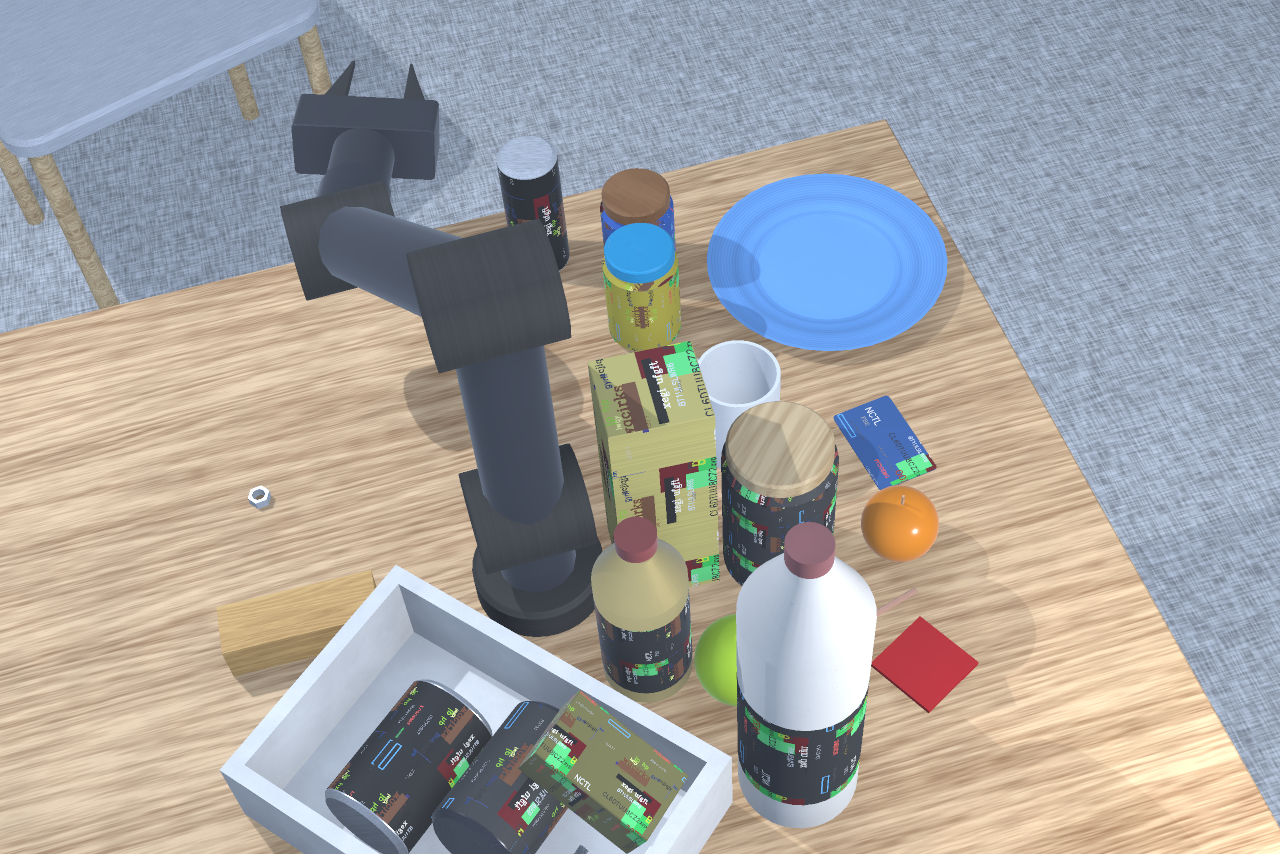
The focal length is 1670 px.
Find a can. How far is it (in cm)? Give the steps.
Pixel: (534, 189)
Endpoints: (504, 208), (562, 200)
Size in pixels = sqrt((562 - 504)^2 + (208 - 200)^2) = 59 px
Real size: about 5.1 cm
Depth = focal length * real size / size in pixels = 1670 * 5.1 / 59 = 144.4 cm
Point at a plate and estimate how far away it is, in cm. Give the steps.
Pixel: (827, 262)
Endpoints: (707, 262), (946, 262)
Size in pixels = 946 - 707 = 239 px
Real size: about 21.5 cm
Depth = focal length * real size / size in pixels = 1670 * 21.5 / 239 = 150.2 cm
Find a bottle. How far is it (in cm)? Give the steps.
Pixel: (643, 613)
Endpoints: (596, 613), (689, 605)
Size in pixels = sqrt((689 - 596)^2 + (613 - 605)^2) = 93 px
Real size: about 6.7 cm
Depth = focal length * real size / size in pixels = 1670 * 6.7 / 93 = 120.3 cm
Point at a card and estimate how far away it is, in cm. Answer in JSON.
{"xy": [884, 442], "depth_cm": 140.9}
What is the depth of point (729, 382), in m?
1.41
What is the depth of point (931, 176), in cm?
257.6
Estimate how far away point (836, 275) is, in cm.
152.0
